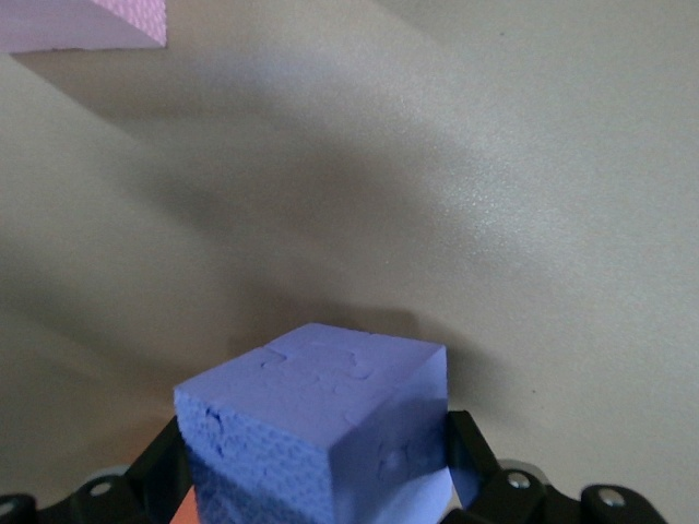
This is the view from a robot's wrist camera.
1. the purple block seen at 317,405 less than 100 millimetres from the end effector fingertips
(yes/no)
yes
